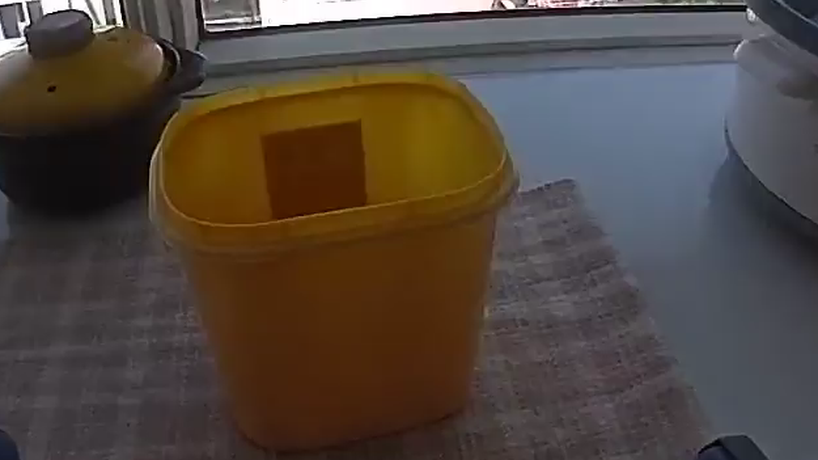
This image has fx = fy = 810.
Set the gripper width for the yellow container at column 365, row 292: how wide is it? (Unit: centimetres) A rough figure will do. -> 12
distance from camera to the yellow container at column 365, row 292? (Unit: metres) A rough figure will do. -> 0.31
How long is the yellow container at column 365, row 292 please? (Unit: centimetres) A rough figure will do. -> 17
